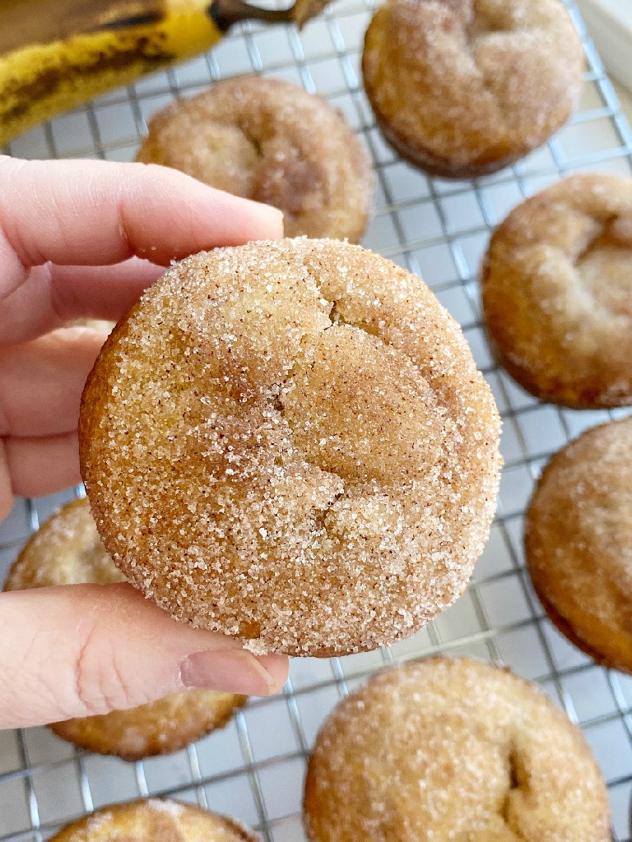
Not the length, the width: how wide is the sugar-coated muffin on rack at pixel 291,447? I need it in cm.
6.8 cm
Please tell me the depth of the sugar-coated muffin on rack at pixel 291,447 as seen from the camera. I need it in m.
0.183 m
